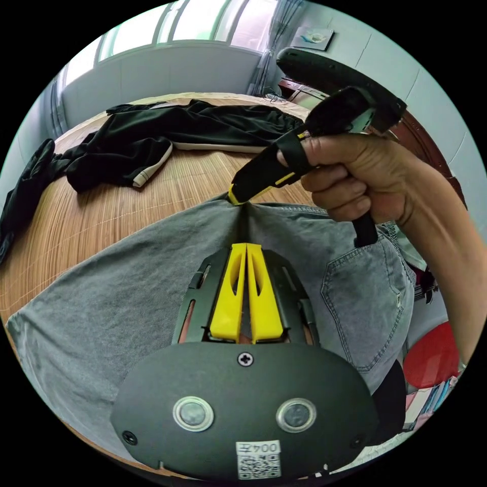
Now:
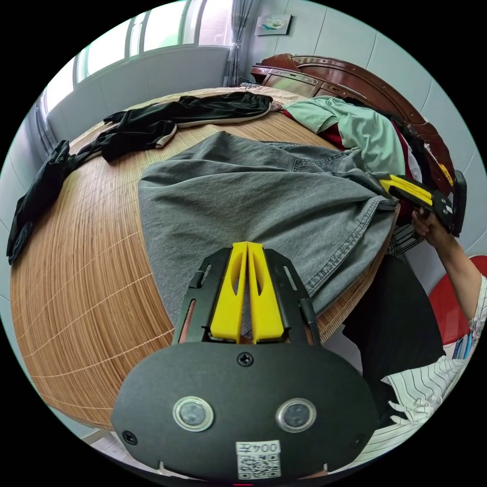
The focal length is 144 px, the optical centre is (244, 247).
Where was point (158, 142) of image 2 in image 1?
[136, 179]
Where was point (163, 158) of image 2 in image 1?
[137, 213]
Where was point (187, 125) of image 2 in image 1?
[188, 147]
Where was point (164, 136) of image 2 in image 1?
[147, 168]
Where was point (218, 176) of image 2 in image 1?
hidden
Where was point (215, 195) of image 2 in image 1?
hidden
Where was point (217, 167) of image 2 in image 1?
hidden
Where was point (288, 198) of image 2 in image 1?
hidden
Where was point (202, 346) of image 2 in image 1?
on the gripper
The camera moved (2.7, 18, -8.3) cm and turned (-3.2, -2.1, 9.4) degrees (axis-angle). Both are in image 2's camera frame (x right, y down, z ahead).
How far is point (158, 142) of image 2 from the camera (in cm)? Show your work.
Same point in image 1: (136, 179)
Lens distortion: too large to triangulate
Depth: about 28.1 cm
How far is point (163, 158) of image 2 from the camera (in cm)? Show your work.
Same point in image 1: (137, 213)
Lens distortion: too large to triangulate
Depth: about 27.4 cm
